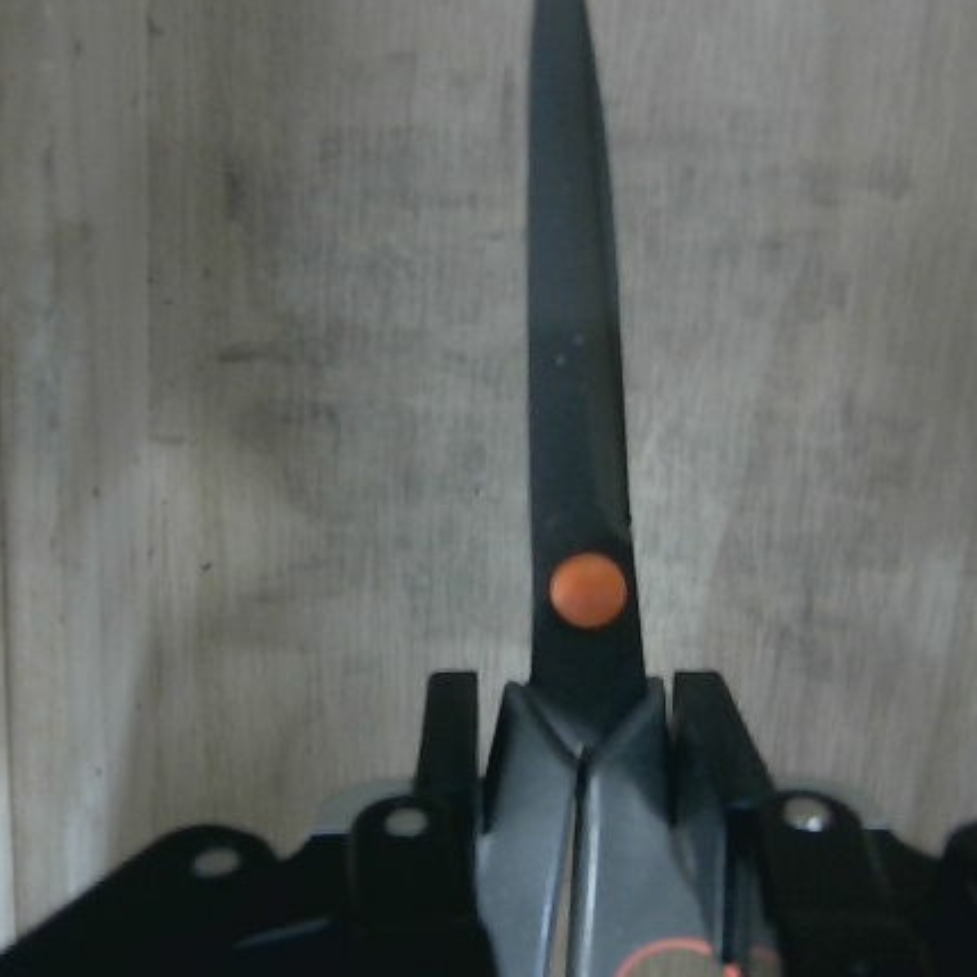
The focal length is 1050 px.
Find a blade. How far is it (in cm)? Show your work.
Pixel: (585, 671)
Edges: (530, 330), (619, 329)
Size in pixels = sqrt((619 - 530)^2 + (330 - 329)^2) = 89 px
Physical size: about 1.2 cm
Distance from the camera = focal length * physical size / size in pixels = 1050 * 1.2 / 89 = 14.2 cm
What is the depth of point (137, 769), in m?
0.200
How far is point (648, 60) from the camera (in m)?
0.180
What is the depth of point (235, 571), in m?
0.198
